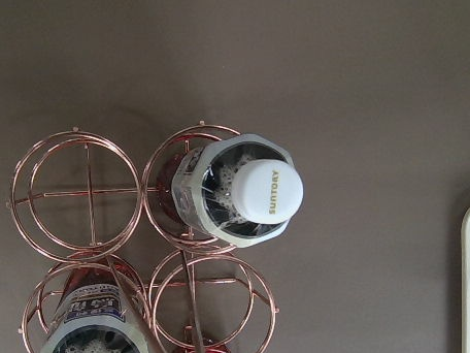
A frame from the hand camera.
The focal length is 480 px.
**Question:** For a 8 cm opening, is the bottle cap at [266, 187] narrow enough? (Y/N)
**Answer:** Y.

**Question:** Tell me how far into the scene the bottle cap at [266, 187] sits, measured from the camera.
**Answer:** Looks like 229 mm.

